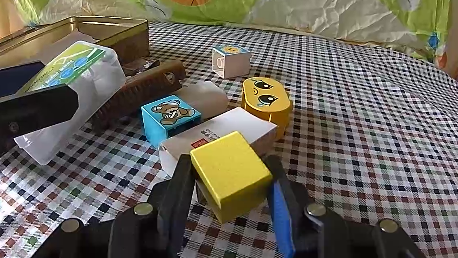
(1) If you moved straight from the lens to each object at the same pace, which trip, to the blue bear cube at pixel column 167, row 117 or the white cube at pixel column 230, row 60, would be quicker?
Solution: the blue bear cube
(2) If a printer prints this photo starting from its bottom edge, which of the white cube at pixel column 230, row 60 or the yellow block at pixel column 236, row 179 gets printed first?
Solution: the yellow block
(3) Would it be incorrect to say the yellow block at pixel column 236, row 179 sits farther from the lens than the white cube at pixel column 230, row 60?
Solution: yes
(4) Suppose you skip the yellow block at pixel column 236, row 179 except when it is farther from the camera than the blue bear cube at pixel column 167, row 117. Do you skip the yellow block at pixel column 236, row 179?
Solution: yes
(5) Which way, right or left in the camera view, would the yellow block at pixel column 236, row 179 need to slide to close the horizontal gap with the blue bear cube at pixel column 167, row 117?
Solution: left
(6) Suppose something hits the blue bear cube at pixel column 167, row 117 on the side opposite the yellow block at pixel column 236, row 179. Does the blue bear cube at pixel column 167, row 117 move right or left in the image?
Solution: right
